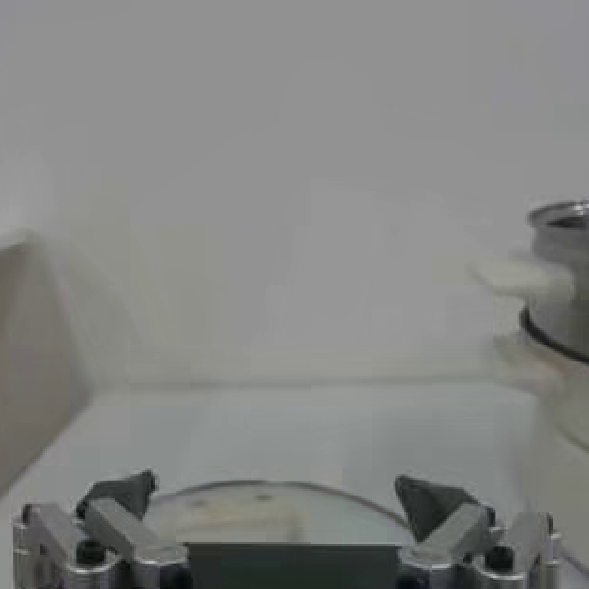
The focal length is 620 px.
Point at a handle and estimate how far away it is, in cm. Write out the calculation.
Location: (518, 276)
Endpoints: (474, 278), (572, 278)
Size in pixels = 572 − 474 = 98 px
Physical size ≈ 5.6 cm
Depth = focal length × physical size / size in pixels = 620 × 5.6 / 98 = 35.4 cm
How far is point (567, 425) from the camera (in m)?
0.382
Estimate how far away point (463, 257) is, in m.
0.694
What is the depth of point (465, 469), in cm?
53.3
